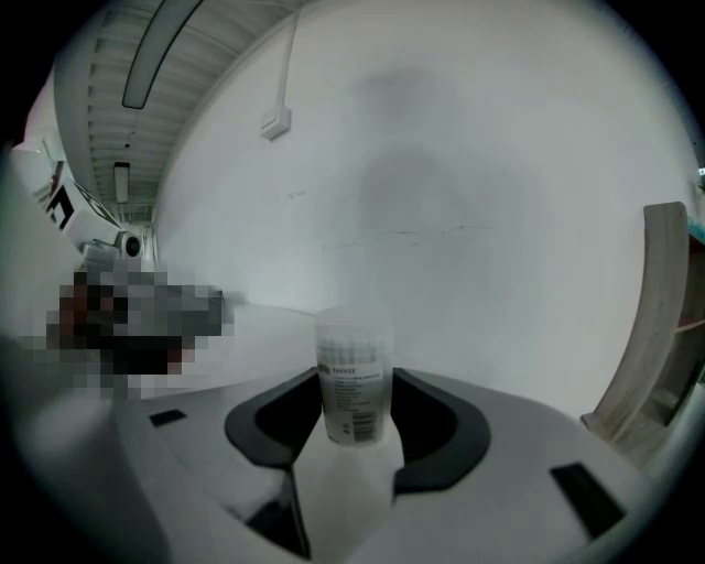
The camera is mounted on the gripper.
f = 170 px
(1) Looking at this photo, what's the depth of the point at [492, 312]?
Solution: 26.0 centimeters.
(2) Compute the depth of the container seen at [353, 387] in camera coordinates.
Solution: 7.8 centimeters.
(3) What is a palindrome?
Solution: A palindrome is a word or phrase that reads the same forwards and backwards.
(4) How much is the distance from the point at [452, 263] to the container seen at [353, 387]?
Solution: 28.5 centimeters.
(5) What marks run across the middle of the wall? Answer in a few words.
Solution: Thin, dark horizontal cracks or scuffs
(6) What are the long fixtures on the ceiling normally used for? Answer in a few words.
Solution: Lighting the room
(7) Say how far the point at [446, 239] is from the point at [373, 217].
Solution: 14.7 centimeters.
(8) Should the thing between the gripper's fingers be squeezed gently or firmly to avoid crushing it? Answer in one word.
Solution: Gently
